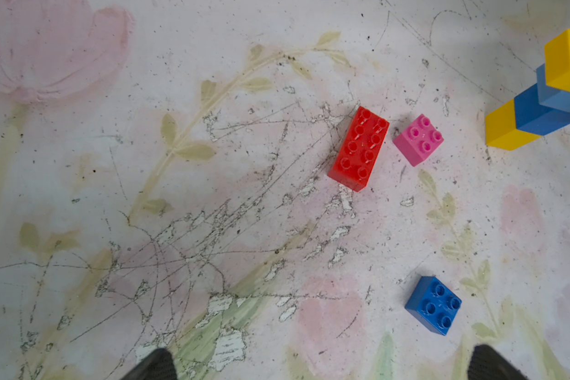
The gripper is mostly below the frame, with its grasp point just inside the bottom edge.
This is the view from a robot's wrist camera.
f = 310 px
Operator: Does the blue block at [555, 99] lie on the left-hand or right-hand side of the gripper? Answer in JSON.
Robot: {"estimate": "right"}
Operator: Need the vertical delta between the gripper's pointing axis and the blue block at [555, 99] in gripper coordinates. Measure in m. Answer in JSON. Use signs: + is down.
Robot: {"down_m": -0.039}
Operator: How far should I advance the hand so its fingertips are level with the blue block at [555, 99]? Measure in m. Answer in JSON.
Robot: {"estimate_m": 0.182}
